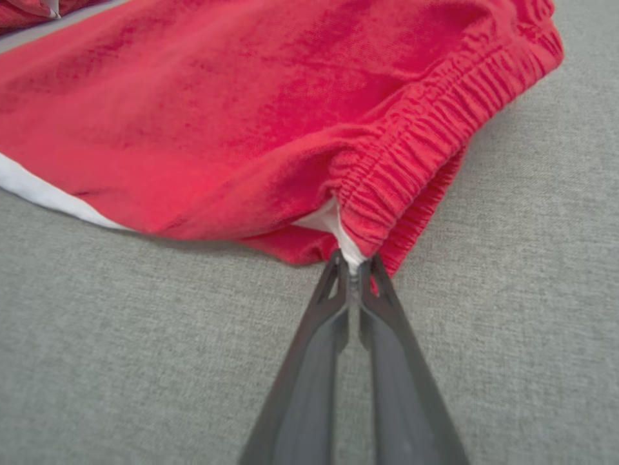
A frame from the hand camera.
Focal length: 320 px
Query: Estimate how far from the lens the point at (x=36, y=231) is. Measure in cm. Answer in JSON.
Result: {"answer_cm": 16.1}
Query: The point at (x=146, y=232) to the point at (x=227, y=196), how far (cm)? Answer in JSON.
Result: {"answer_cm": 4.9}
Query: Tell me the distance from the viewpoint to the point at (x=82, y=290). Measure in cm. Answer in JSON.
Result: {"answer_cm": 13.9}
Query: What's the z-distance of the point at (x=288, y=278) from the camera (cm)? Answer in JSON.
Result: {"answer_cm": 12.2}
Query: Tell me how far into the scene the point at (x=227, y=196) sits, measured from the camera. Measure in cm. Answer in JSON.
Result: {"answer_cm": 11.5}
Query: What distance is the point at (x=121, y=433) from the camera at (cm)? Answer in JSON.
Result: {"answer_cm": 11.0}
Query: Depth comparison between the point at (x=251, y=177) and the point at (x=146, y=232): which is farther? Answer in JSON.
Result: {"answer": "point at (x=146, y=232)"}
